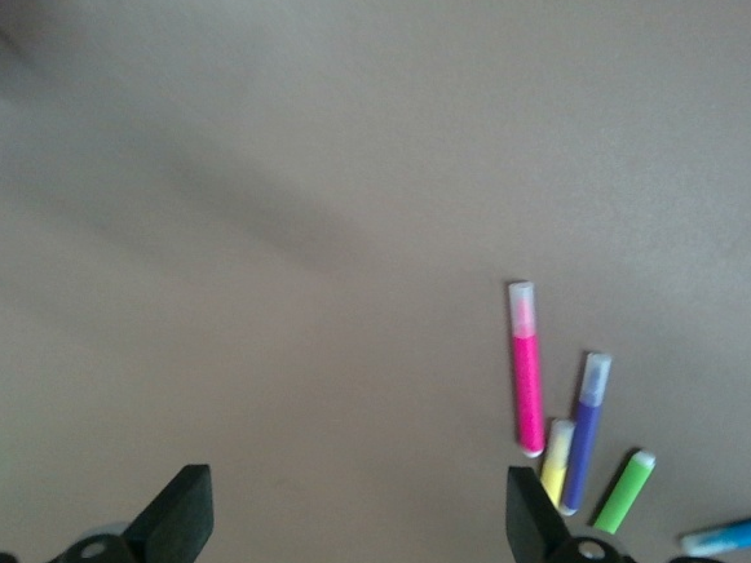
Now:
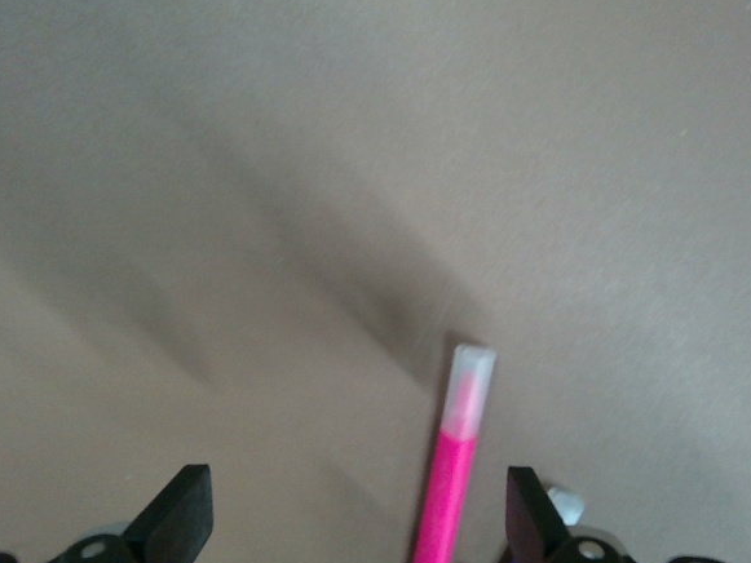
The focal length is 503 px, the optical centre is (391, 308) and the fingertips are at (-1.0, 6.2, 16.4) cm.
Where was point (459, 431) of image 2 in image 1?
[524, 332]
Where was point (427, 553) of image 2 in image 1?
[526, 413]
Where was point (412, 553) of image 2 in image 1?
[517, 413]
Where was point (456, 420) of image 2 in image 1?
[521, 326]
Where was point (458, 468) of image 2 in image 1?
[530, 354]
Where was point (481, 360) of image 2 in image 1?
[526, 289]
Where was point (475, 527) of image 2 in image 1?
[551, 388]
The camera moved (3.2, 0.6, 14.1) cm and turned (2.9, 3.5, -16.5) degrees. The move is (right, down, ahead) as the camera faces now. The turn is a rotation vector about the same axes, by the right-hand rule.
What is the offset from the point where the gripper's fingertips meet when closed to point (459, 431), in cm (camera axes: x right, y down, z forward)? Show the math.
Same point in image 1: (524, 332)
Lens distortion: small
With the camera's turn undone = (524, 332) rotated by (-2.9, -3.5, 16.5) degrees = (477, 389)
Disparity in y = 389 - 431 = -42 px
Pixels from centre = 389 - 308 = 81 px
Depth = (focal length * move down - pixels from centre * move ahead) / disparity = (503 * 0.6 - 81 * 14.1) / (-42) = (301.8 - 1142.1) / (-42) = -840.3 / (-42) = 20.0 cm
Right of the camera = (x - centre x) * depth / focal length = (459 - 391) * 20.0 / 503 = 2.7 cm
Down from the camera = (y - centre y) * depth / focal length = (431 - 308) * 20.0 / 503 = 4.9 cm
Offset = (right, down, depth) - fingertips = (2.7, 4.9, 20.0) - (-1.0, 6.2, 16.4) = (3.7, -1.3, 3.6) cm
Between the fingers? no
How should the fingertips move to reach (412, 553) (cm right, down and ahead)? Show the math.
Same point in image 1: (517, 413)
Lens distortion: small
With the camera's turn undone = (517, 413) rotated by (-2.9, -3.5, 16.5) degrees = (448, 466)
Disparity in y = 466 - 553 = -87 px
Pixels from centre = 466 - 308 = 158 px
Depth = (focal length * move down - pixels from centre * move ahead) / disparity = (503 * 0.6 - 158 * 14.1) / (-87) = (301.8 - 2227.8) / (-87) = -1926 / (-87) = 22.1 cm
Right of the camera = (x - centre x) * depth / focal length = (412 - 391) * 22.1 / 503 = 0.9 cm
Down from the camera = (y - centre y) * depth / focal length = (553 - 308) * 22.1 / 503 = 10.8 cm
Offset = (right, down, depth) - fingertips = (0.9, 10.8, 22.1) - (-1.0, 6.2, 16.4) = (1.9, 4.6, 5.7) cm
Between the fingers? no
